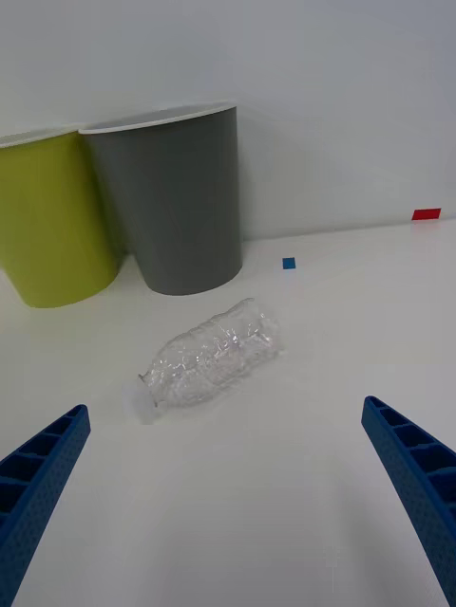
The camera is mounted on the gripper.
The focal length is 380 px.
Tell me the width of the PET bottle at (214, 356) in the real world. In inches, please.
2.8 in

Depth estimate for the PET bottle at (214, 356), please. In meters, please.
0.369 m

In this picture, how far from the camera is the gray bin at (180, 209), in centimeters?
46.0 cm

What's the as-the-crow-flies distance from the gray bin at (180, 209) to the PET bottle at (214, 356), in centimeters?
19.7 cm

